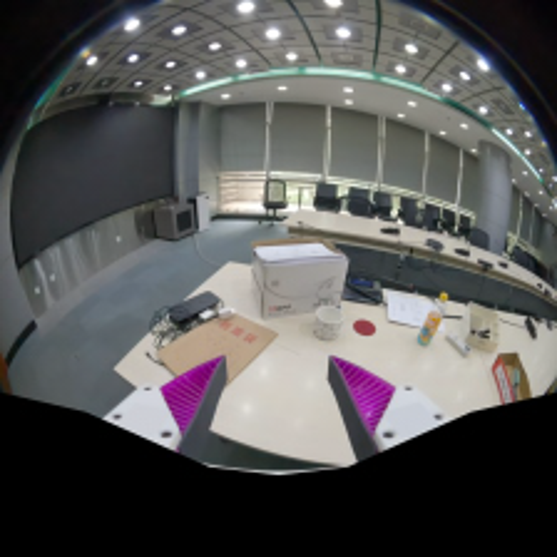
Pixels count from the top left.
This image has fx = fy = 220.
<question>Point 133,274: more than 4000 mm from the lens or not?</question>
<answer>no</answer>
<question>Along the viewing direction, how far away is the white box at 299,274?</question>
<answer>72.2 cm</answer>
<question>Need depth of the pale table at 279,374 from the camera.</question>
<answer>57.0 cm</answer>
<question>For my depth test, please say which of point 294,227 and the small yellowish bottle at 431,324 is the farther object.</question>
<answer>point 294,227</answer>
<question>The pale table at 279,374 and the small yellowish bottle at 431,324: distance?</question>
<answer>54.0 cm</answer>
